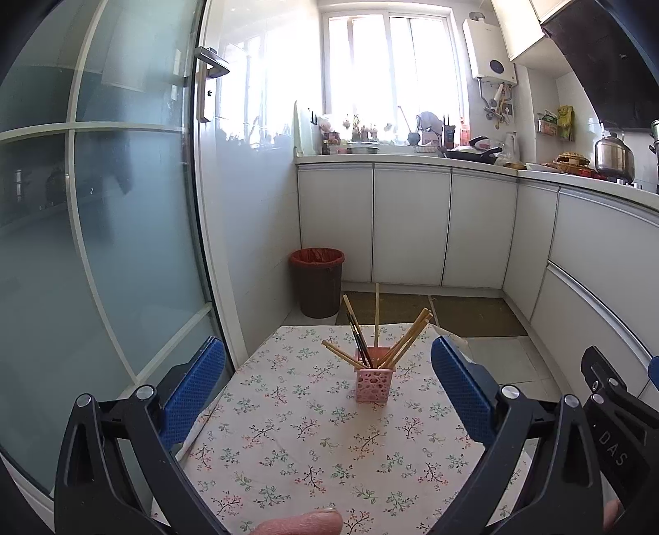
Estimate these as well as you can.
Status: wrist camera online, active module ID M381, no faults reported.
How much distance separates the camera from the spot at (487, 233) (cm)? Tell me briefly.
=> Approximately 116.2 cm.
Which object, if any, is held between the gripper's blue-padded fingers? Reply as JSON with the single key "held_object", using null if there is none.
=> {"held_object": null}
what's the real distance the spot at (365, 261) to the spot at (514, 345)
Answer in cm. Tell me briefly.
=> Straight line: 90.1 cm.
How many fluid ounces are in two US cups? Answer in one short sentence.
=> Two US cups hold 16 US fluid ounces.
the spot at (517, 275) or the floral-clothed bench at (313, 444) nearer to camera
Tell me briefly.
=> The floral-clothed bench at (313, 444), it seems.
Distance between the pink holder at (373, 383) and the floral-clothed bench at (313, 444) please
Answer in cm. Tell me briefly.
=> Approximately 16.4 cm.
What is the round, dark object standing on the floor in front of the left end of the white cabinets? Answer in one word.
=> Bin
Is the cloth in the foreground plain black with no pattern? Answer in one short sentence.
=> No, the cloth is pale with a floral pattern.
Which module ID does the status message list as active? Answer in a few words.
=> Module M381
